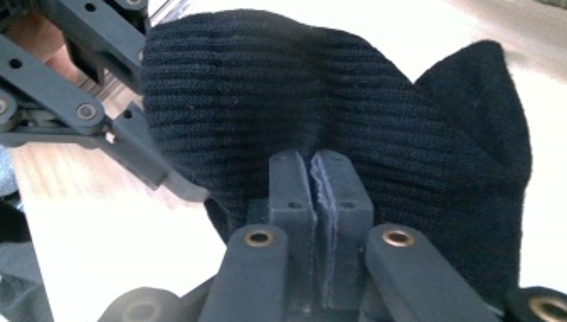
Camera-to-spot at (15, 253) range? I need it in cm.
27.3 cm
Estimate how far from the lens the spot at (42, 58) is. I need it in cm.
14.0 cm
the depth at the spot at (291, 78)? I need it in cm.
8.1 cm
